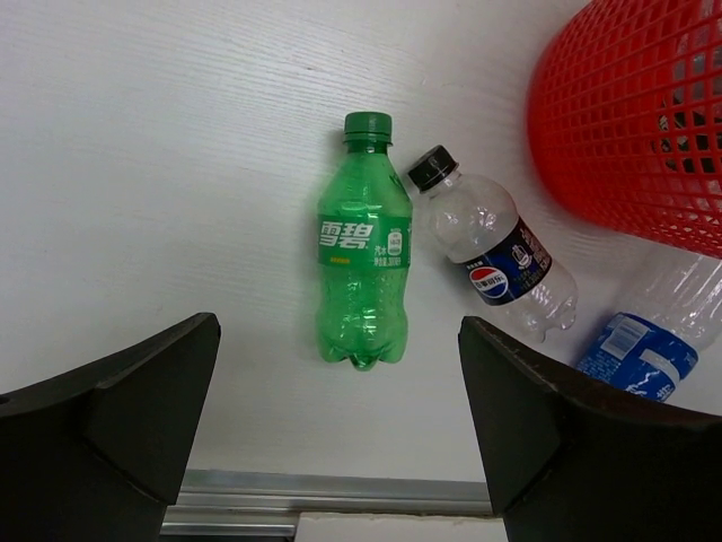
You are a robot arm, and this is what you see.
Question: Suppose the frame were flipped horizontally; would the dark label near column 514, row 265 then be rightward of the green label near column 375, row 242?
Answer: No

Question: If a curtain were drawn across the photo starting from the right edge, would the dark label near column 514, row 265 be hidden before the centre is?
Answer: Yes

